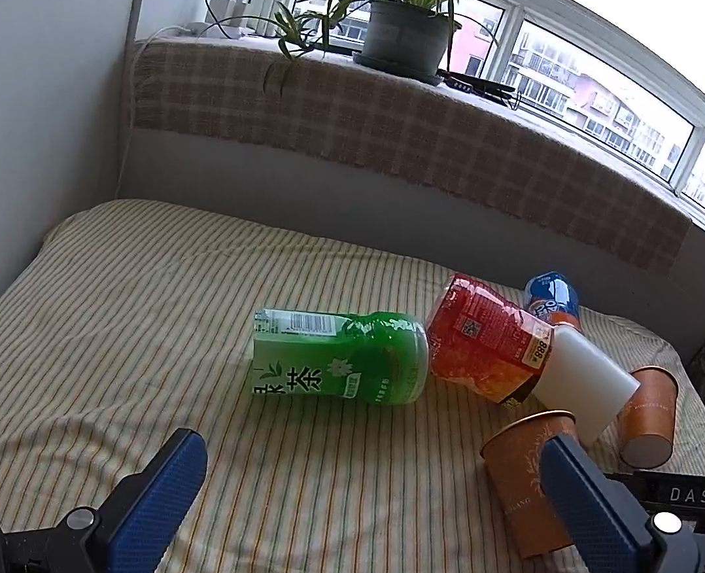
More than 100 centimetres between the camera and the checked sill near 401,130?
no
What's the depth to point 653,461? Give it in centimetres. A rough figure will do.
26 centimetres
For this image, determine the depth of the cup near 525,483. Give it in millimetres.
207 millimetres
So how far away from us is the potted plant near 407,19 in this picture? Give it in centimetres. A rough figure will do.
49 centimetres
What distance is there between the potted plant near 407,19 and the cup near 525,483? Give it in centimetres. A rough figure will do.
58 centimetres
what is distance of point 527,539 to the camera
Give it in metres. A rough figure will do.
0.19 metres
